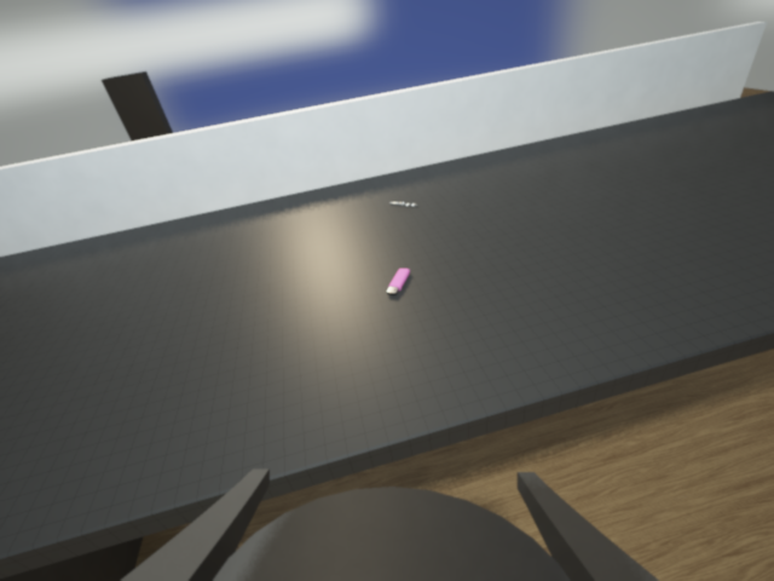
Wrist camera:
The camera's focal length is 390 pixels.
Tell me the distance from the viewpoint to the plug. Roughly is fine. Don't use digits.
Answer:
Twenty inches.
Relative to where the hand is now, is the surface at (x=207, y=482) left or right?
Answer:
Left.
What do the fingertips have to move, sideways, up/down and forward/back, to reach the surface at (x=553, y=309)? Roughly is fine. Don't use digits.
Answer:
Seven inches to the right; one inch up; eleven inches forward.
